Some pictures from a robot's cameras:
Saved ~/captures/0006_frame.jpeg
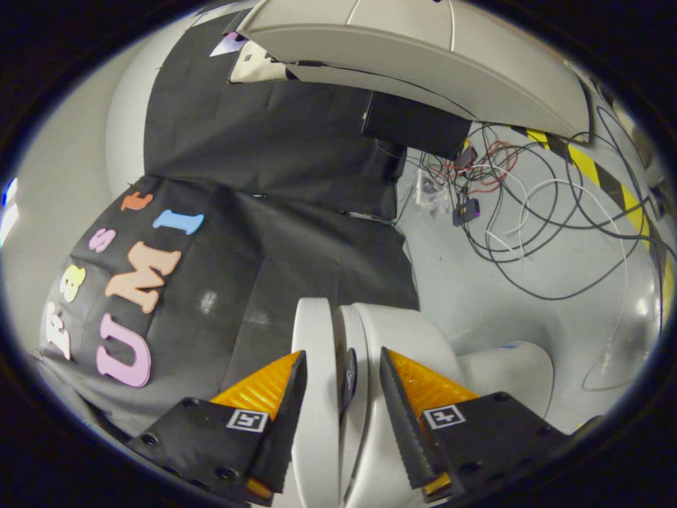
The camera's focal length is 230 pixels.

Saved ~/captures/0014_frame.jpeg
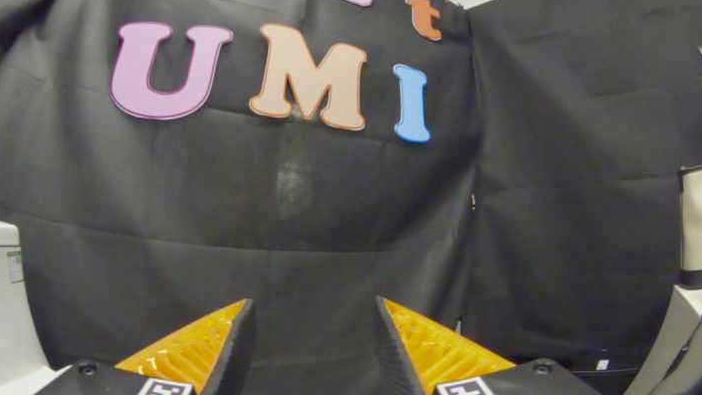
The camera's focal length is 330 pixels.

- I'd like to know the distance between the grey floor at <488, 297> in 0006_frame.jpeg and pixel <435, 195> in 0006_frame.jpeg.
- 53.5 cm
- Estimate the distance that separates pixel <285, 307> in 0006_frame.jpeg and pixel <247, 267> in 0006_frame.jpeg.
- 27.9 cm
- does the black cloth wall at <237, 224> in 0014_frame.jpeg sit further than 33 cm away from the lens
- yes
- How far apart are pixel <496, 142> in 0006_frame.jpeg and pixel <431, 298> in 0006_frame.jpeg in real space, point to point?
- 66.2 cm
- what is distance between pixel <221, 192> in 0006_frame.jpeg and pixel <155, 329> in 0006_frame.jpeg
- 101.4 cm
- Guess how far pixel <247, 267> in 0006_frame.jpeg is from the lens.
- 94.6 cm
